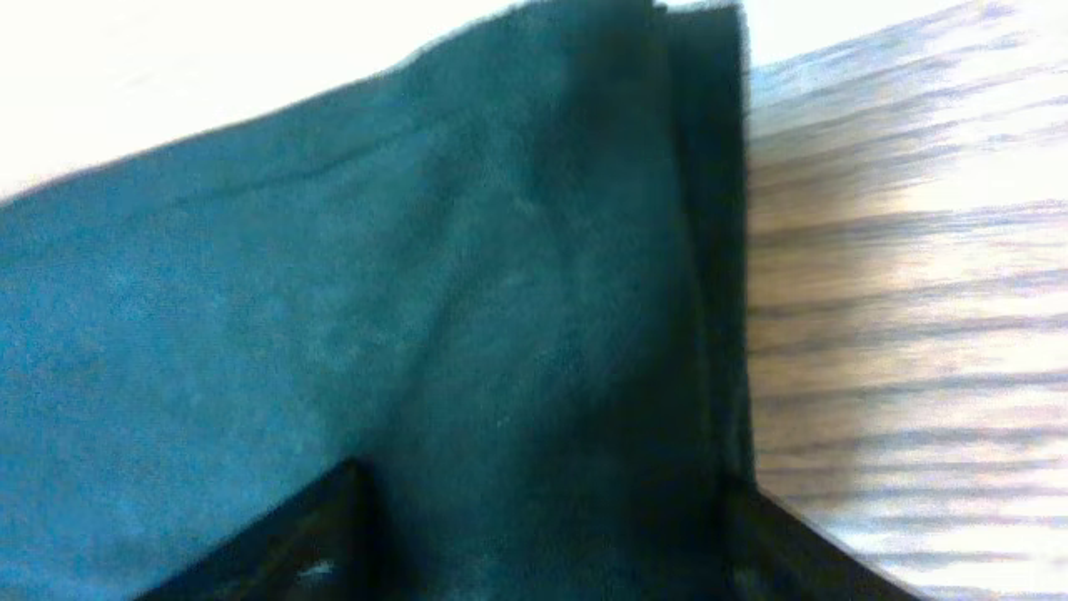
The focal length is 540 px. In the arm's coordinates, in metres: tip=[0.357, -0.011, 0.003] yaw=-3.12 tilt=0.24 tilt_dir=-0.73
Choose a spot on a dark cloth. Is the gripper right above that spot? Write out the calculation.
Dark cloth: pixel (406, 277)
Spot straight below the gripper: (527, 497)
Error right in the picture ≈ -0.022 m
Error up in the picture ≈ 0.037 m
Picture right, in the arm's axes = (cos(yaw), sin(yaw)) = (cos(-3.12), sin(-3.12)) = (-1.000, -0.022)
Picture up, in the arm's axes = (-sin(yaw), cos(yaw)) = (0.022, -1.000)
Move = error right × picture right + error up × picture up = -0.022 × (-1.000, -0.022) + 0.037 × (0.022, -1.000) = (0.023, -0.037) m
Target = tip + move = (0.357, -0.011) + (0.023, -0.037) = (0.380, -0.048) m
Length of the move = √(0.023² + (-0.037)²) = 0.044 m
Lined up (within 0.02 m)? 0.044 ≥ 0.02, so no
